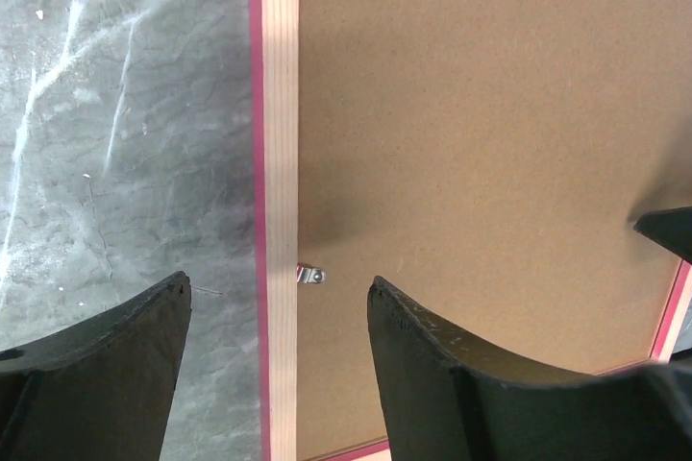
Under 1.3 inches from my fingertips to the small metal clip located at (311,276)?
=> no
